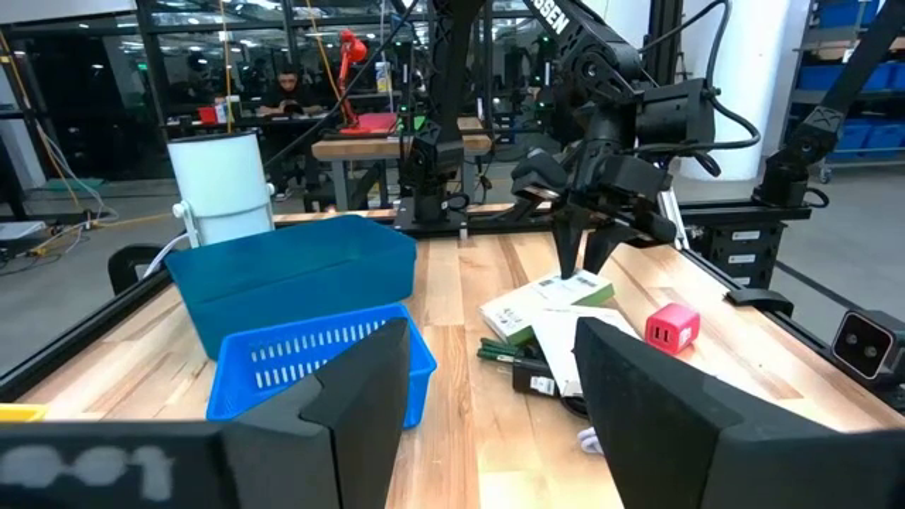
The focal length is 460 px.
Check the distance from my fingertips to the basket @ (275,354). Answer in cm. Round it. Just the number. 33
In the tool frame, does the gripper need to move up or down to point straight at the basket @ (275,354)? down
